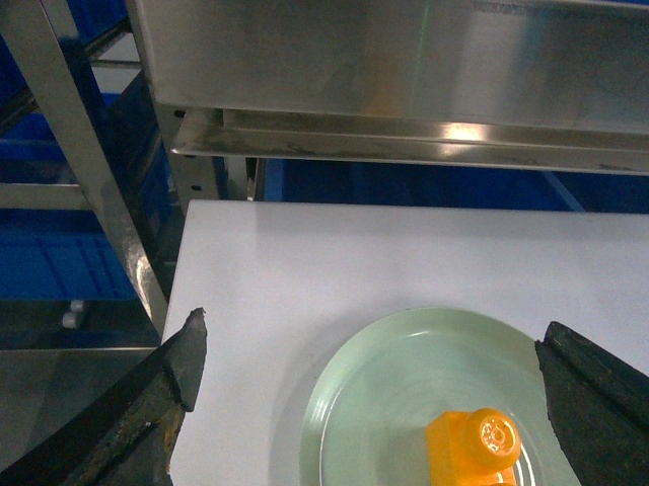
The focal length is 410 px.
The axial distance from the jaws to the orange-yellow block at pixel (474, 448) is 1.4 inches.
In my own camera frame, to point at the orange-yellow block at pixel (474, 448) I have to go down.
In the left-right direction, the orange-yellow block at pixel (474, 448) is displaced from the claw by 2.2 inches right.
